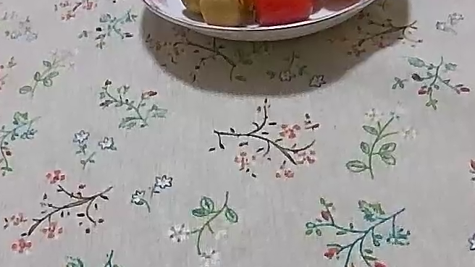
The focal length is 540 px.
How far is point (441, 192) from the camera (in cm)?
22.9
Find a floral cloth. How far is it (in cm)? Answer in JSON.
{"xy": [451, 172], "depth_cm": 23.4}
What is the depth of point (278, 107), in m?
0.283
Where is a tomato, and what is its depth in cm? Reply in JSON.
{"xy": [279, 3], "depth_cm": 29.2}
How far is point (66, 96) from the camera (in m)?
0.326
